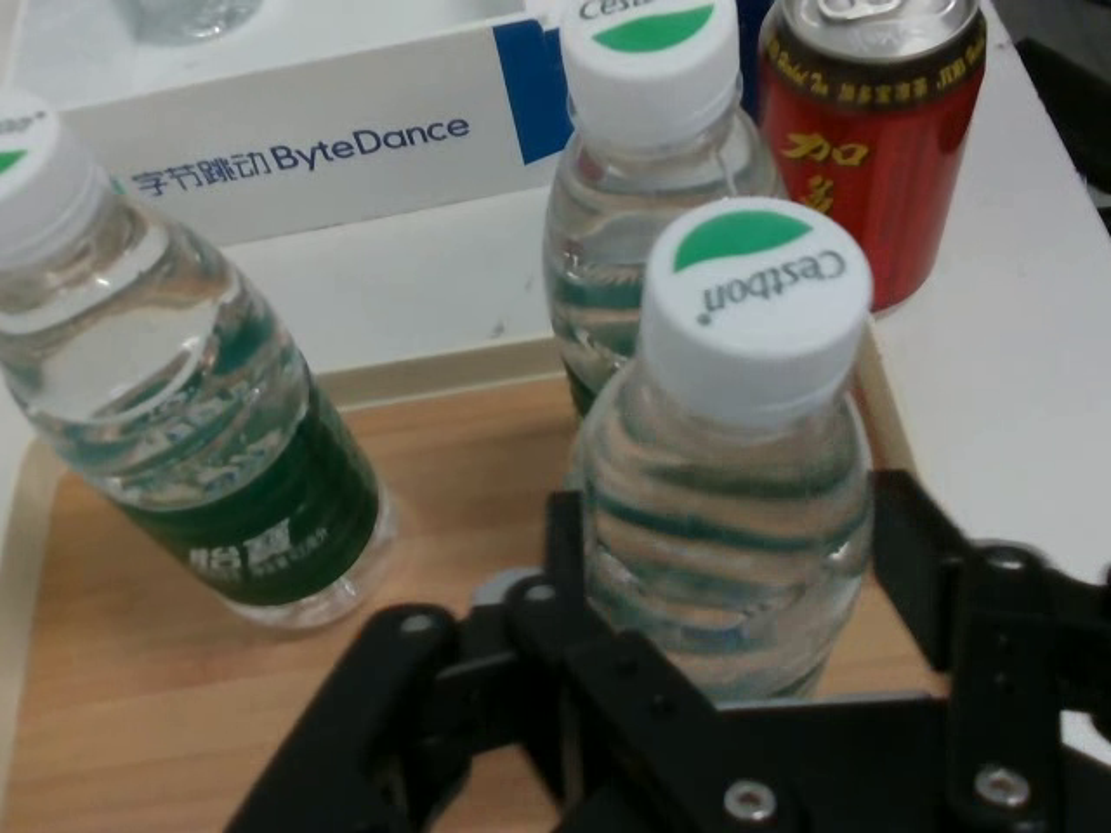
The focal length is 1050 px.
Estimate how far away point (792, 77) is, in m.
0.300
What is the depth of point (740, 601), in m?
0.173
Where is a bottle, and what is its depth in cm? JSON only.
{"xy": [151, 365], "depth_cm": 22.3}
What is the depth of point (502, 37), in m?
0.363
